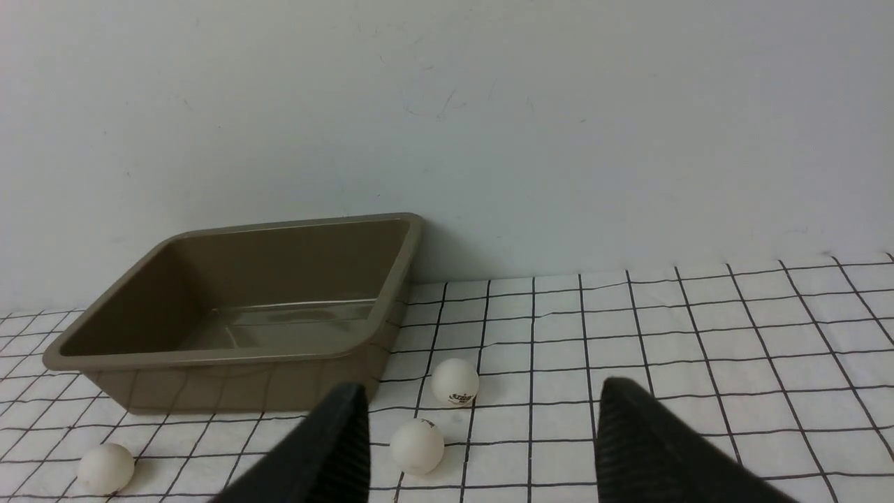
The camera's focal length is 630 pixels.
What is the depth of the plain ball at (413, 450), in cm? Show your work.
Physical size ≈ 3.9 cm
Edge pixels: (396, 463), (439, 431)
Size in the image = sqrt((439 - 396)^2 + (463 - 431)^2) = 54 px
Depth = focal length * physical size / size in the image = 630 * 3.9 / 54 = 45.5 cm
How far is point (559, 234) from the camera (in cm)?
66.2
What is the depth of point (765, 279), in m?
0.614
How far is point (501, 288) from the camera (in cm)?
68.5
